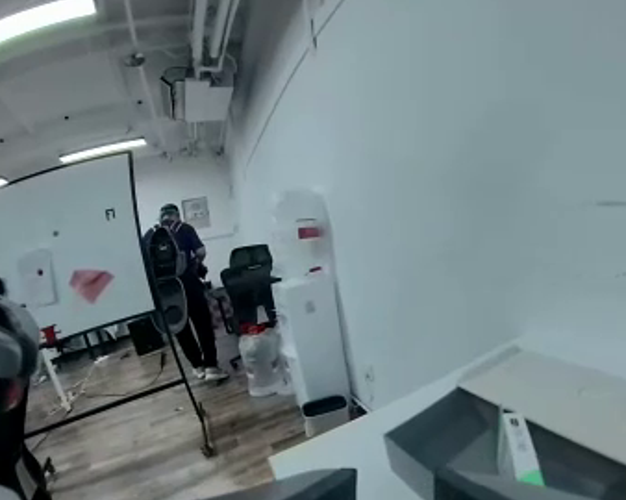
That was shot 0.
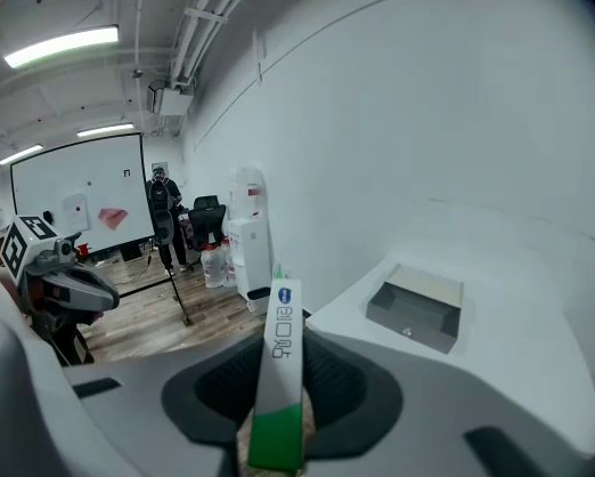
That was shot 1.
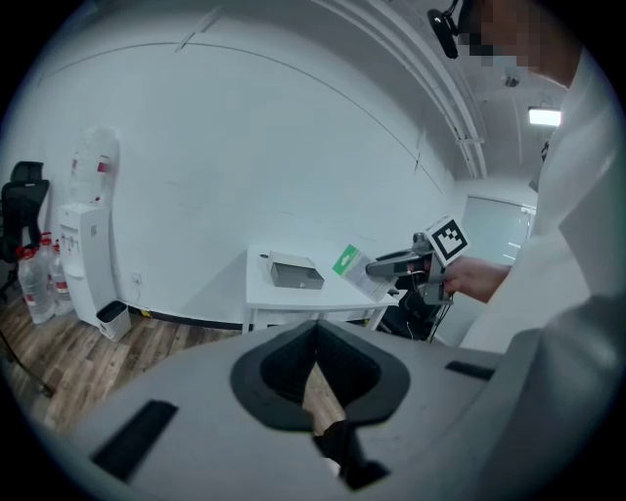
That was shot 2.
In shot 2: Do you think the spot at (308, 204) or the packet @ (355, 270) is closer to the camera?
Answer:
the packet @ (355, 270)
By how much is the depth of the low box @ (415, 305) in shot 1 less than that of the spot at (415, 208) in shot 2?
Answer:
113.3 centimetres
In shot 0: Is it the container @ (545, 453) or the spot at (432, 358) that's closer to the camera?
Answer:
the container @ (545, 453)
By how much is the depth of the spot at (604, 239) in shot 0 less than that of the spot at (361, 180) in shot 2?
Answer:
81.0 centimetres
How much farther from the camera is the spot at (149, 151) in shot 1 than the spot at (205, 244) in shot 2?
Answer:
217.0 centimetres
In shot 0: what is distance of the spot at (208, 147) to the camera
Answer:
about 449.7 centimetres
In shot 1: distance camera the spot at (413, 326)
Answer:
about 33.3 centimetres
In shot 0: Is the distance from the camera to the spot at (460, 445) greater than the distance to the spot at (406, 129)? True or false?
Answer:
false
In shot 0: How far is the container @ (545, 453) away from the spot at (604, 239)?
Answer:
about 40.8 centimetres
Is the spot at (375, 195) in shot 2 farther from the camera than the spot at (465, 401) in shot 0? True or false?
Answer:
true
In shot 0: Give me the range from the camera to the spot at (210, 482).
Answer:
about 105.2 centimetres
